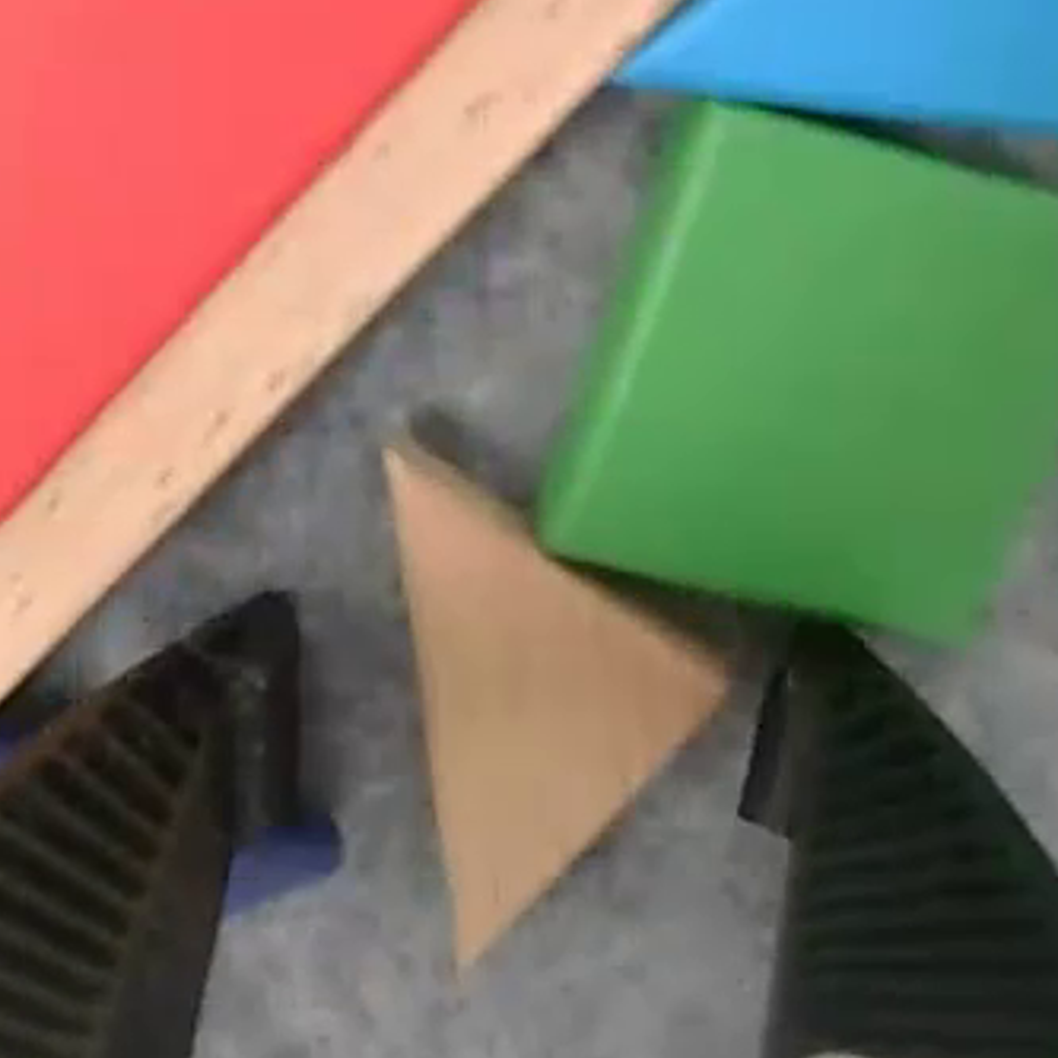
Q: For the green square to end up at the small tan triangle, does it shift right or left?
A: left
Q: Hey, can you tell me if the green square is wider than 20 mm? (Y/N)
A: Y
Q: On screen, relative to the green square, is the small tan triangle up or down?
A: down
